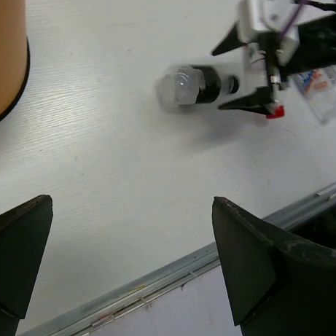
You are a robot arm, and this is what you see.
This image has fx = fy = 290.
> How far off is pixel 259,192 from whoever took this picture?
55.1 cm.
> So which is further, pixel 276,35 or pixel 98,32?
Pixel 98,32.
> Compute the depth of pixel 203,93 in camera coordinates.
44.2 cm.
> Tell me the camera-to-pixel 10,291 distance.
10.0 cm.
